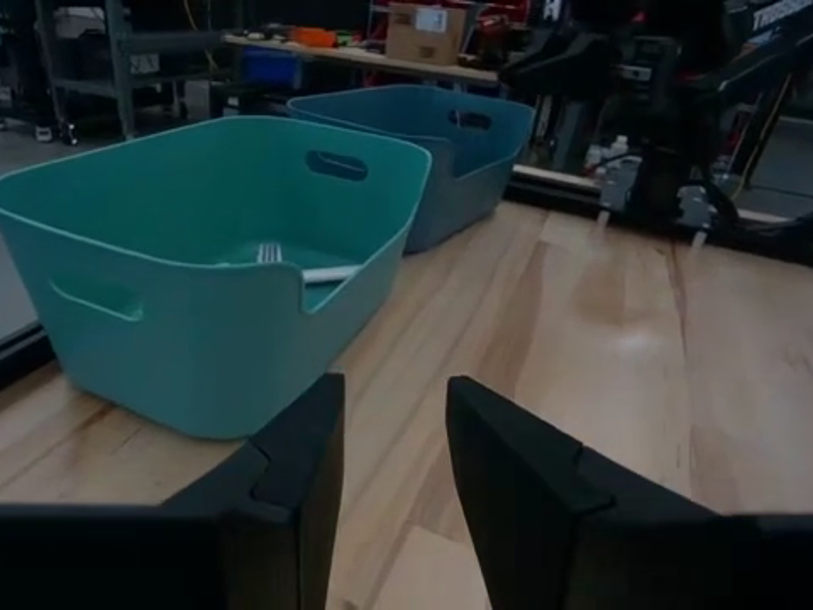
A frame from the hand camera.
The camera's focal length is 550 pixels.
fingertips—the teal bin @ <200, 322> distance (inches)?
About 6.2 inches.
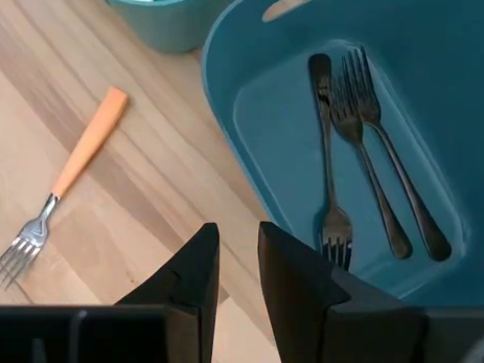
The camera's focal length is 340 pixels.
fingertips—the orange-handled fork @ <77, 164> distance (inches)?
About 9.1 inches.
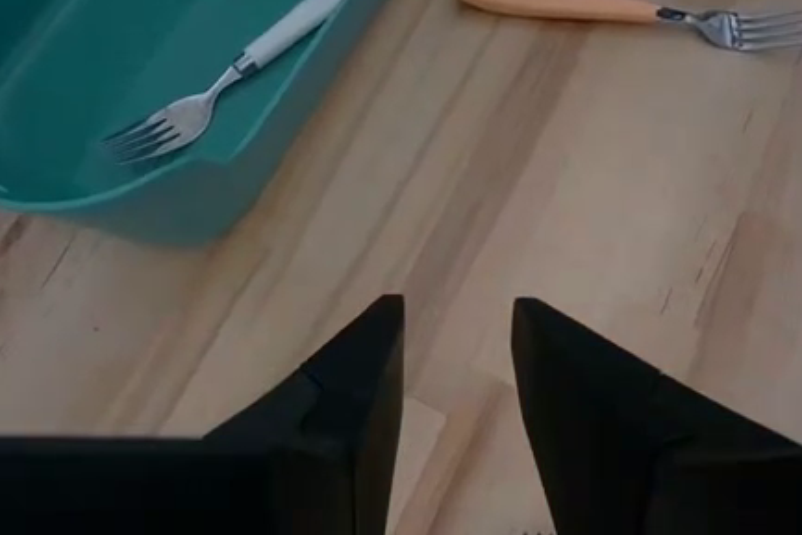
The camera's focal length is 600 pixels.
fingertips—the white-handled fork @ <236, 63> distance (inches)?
About 9.8 inches.
